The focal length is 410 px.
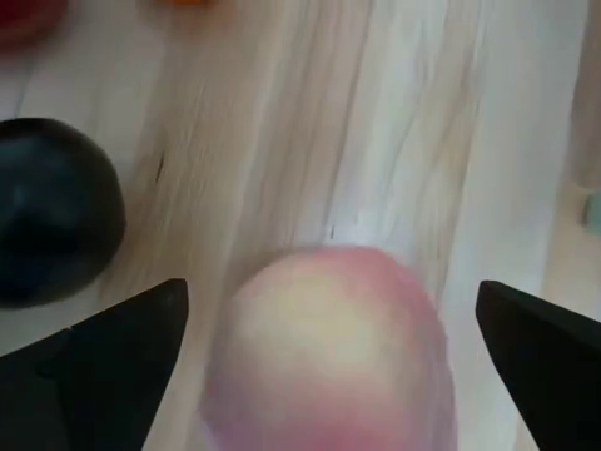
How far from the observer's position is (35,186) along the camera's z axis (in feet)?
0.347

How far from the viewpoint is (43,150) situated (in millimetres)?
108

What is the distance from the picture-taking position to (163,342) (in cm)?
9.1

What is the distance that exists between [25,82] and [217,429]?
146mm

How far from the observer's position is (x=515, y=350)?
0.091 metres

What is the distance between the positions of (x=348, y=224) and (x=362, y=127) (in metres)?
0.041

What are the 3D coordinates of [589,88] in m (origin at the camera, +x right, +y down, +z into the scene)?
(0.130, -0.062, 0.184)

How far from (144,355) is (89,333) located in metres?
0.014

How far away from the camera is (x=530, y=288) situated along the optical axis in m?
0.173

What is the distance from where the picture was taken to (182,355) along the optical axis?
5.91 inches

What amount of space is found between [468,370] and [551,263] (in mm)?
59

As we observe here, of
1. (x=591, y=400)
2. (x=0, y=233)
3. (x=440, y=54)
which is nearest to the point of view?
(x=591, y=400)

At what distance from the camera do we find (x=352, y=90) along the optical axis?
0.550ft

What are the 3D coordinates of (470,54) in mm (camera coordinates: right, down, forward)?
(73, -74, 177)

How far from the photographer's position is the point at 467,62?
0.578 feet

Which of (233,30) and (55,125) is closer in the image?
(55,125)

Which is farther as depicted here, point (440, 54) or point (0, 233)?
point (440, 54)

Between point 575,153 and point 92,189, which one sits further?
point 575,153

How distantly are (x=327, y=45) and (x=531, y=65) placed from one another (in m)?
0.092

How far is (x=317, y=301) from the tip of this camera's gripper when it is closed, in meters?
0.048

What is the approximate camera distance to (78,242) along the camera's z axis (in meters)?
0.114

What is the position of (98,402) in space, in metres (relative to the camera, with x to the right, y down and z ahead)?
(-0.034, 0.030, 0.068)

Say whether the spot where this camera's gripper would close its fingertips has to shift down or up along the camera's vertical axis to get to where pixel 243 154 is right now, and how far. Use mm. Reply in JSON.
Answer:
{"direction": "up", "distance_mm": 47}

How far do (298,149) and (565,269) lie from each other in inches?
4.98

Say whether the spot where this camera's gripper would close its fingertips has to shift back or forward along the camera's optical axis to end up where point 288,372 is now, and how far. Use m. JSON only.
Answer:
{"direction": "forward", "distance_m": 0.043}

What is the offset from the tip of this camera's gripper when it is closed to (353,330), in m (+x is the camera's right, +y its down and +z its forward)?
(0.011, 0.021, 0.047)

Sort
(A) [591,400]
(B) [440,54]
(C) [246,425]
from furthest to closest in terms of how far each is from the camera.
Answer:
1. (B) [440,54]
2. (C) [246,425]
3. (A) [591,400]
